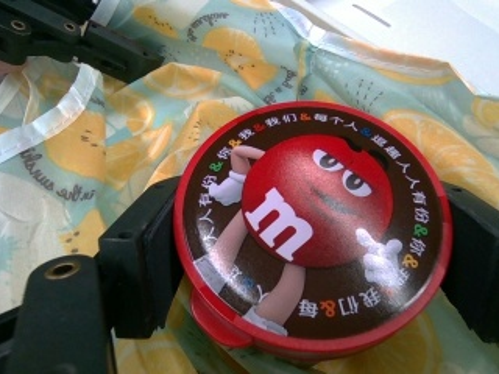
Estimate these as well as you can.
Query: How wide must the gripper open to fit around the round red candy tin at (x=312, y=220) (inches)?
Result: Approximately 2.6 inches.
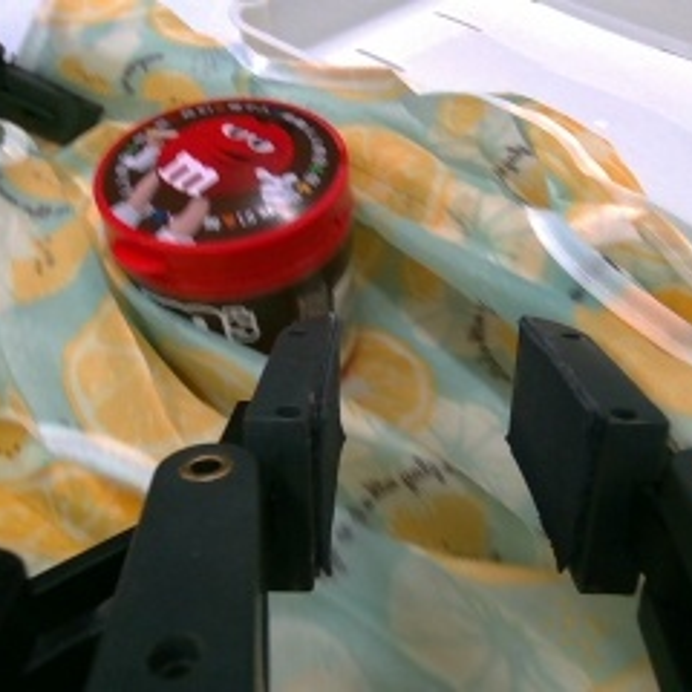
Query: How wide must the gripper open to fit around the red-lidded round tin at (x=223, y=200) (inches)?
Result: Approximately 2.2 inches.
